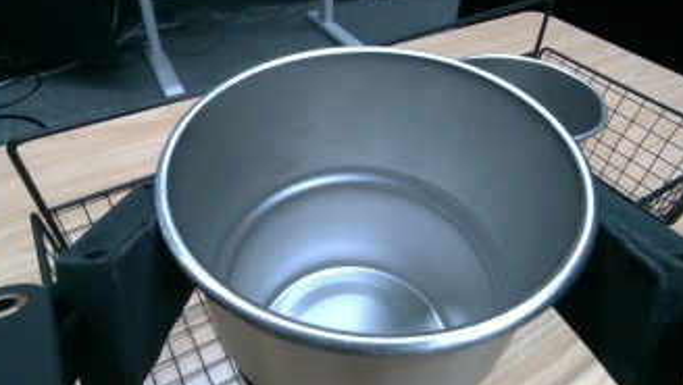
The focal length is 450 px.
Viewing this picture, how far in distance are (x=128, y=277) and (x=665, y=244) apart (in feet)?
0.26

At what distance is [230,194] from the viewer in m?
0.10

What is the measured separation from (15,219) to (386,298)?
300 mm

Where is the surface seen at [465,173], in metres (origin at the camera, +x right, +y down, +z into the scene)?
(0.029, -0.004, 0.107)

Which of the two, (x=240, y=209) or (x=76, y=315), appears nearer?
(x=76, y=315)

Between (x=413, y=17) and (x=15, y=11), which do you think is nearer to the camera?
(x=15, y=11)

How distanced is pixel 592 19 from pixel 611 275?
1.26 meters

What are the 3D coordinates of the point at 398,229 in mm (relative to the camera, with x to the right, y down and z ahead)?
(16, 11, 133)

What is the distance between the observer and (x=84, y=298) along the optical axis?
0.06m

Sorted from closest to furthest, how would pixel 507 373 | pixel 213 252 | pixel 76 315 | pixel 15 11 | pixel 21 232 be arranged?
pixel 76 315
pixel 213 252
pixel 507 373
pixel 21 232
pixel 15 11

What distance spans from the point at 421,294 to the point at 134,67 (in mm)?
1835

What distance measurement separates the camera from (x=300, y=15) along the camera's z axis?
2058 millimetres

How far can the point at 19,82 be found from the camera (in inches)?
62.67

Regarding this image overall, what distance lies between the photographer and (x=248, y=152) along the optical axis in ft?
0.33

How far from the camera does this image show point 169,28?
1920 mm

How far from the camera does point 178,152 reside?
0.08m

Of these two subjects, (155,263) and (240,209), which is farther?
(240,209)

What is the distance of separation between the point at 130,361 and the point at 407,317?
0.08 meters

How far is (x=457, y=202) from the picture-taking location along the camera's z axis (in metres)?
0.11

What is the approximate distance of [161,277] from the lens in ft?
0.25

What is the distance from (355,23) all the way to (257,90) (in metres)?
2.07

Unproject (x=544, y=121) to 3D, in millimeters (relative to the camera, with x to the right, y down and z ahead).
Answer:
(37, -13, 85)

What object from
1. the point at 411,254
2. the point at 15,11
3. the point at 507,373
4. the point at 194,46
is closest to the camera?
the point at 411,254
